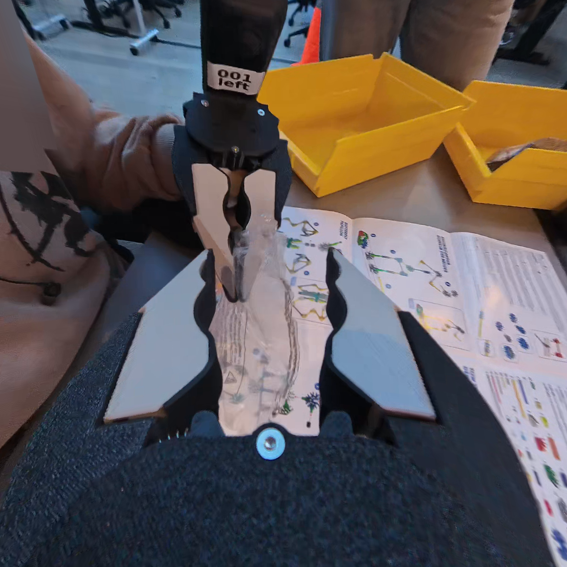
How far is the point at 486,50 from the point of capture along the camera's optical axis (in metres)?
0.594

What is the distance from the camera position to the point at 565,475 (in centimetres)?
24.7

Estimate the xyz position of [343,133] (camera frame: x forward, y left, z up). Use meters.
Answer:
(0.518, -0.120, 0.303)

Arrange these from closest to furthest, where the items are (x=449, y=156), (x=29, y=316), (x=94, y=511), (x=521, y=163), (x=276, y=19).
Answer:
1. (x=94, y=511)
2. (x=276, y=19)
3. (x=29, y=316)
4. (x=521, y=163)
5. (x=449, y=156)

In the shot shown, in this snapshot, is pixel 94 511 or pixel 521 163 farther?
pixel 521 163

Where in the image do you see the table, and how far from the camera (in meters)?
(416,189), 0.448 meters

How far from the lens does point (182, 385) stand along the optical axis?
0.066 meters

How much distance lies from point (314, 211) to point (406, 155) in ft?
0.663

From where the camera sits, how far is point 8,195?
20.5 centimetres

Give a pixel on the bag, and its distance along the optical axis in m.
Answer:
[252,335], 0.185 m

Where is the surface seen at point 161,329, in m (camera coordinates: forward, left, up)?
(0.082, 0.039, -0.015)

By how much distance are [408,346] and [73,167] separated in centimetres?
40.8

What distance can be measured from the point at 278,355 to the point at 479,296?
0.290 meters

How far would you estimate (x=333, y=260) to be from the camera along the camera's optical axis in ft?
0.413

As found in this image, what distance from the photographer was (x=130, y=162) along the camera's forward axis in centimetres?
29.1

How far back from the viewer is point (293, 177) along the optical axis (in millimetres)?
436

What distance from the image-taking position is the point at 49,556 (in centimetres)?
3.8

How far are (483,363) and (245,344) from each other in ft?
0.882

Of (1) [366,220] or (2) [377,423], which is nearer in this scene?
(2) [377,423]
